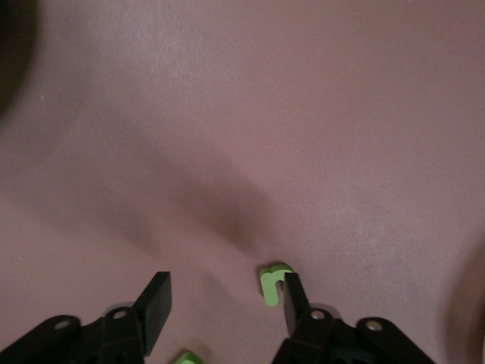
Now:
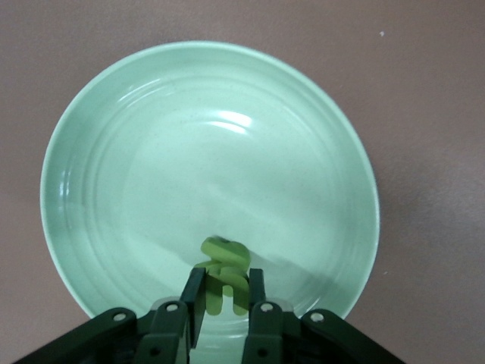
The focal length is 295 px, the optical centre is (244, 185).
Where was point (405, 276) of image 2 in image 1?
[61, 105]
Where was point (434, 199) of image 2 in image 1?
[94, 25]
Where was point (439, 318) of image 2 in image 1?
[90, 160]
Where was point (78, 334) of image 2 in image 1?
on the gripper
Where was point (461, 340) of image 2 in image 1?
[108, 188]
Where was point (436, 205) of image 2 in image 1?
[96, 32]
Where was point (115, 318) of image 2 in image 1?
on the gripper
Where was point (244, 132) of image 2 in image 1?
out of view
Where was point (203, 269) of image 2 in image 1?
on the gripper
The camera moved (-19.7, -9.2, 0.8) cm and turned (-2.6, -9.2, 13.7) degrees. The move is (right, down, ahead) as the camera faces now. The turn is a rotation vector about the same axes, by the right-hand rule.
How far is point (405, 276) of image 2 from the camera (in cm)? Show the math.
Same point in image 1: (61, 105)
Lens distortion: small
With the camera's turn undone = (61, 105) rotated by (2.6, 9.2, -13.7) degrees = (106, 135)
Disparity in x = 106 - 405 = -299 px
Pixels from centre = 106 - 244 = -138 px
Depth = (focal length × move right - pixels from centre × move ahead) / disparity = (295 × (-19.7) - (-138) × 0.8) / (-299) = (-5811.5 - (-110.4)) / (-299) = -5701.1 / (-299) = 19.1 cm
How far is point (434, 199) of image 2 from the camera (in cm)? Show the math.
Same point in image 1: (94, 25)
Lens distortion: small
With the camera's turn undone = (94, 25) rotated by (2.6, 9.2, -13.7) degrees = (114, 53)
Disparity in x = 114 - 434 = -320 px
Pixels from centre = 114 - 244 = -130 px
Depth = (focal length × move right - pixels from centre × move ahead) / disparity = (295 × (-19.7) - (-130) × 0.8) / (-320) = (-5811.5 - (-104)) / (-320) = -5707.5 / (-320) = 17.8 cm
